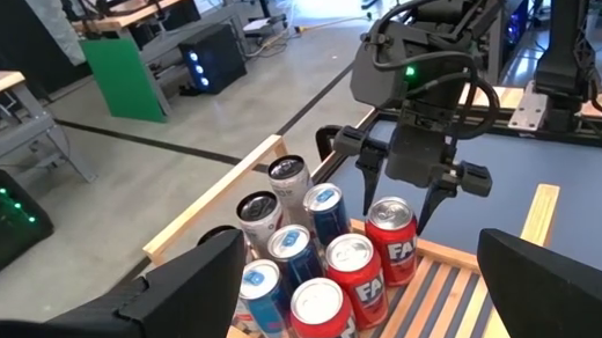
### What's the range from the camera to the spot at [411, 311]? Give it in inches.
19.3 inches

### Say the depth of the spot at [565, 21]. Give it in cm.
55.7 centimetres

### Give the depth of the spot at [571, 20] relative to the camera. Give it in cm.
55.0 centimetres

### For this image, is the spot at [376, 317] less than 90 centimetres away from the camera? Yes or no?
Yes

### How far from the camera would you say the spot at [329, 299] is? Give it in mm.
372 millimetres

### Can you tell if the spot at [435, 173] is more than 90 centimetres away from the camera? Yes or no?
No

